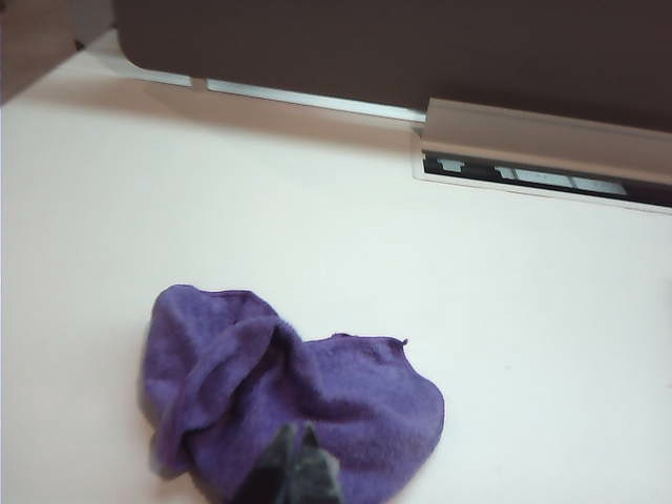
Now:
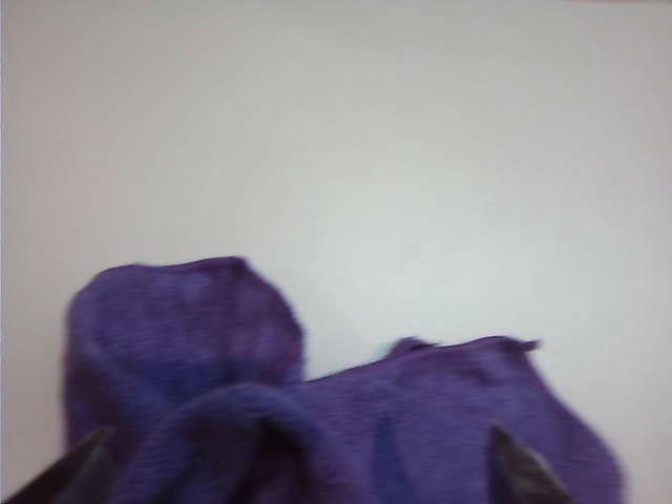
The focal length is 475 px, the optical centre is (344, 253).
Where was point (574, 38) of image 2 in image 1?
[439, 208]
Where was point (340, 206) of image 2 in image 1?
[301, 277]
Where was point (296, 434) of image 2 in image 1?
[290, 335]
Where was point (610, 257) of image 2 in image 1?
[450, 314]
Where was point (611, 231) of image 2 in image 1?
[452, 302]
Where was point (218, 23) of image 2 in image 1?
[229, 175]
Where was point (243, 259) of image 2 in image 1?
[250, 291]
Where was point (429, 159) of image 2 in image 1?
[355, 259]
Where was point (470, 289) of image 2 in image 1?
[374, 324]
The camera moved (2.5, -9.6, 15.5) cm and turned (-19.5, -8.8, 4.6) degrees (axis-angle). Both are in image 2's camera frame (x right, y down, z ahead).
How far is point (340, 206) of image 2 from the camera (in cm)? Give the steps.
In image 1: (301, 277)
Lens distortion: small
With the camera's turn undone = (301, 277) rotated by (19.5, 8.8, -4.6) degrees = (370, 112)
Parallax in y = 112 - 206 = -94 px
Pixels from centre = 112 - 253 = -141 px
Depth = (focal length * move down - pixels from centre * move ahead) / parallax = (475 * (-9.6) - (-141) * 15.5) / (-94) = (-4560 - (-2185.5)) / (-94) = -2374.5 / (-94) = 25.3 cm
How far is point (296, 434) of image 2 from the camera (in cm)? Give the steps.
In image 1: (290, 335)
Lens distortion: small
With the camera's turn undone = (290, 335) rotated by (19.5, 8.8, -4.6) degrees = (364, 173)
Parallax in y = 173 - 434 = -261 px
Pixels from centre = 173 - 253 = -80 px
Depth = (focal length * move down - pixels from centre * move ahead) / parallax = (475 * (-9.6) - (-80) * 15.5) / (-261) = (-4560 - (-1240)) / (-261) = -3320 / (-261) = 12.7 cm
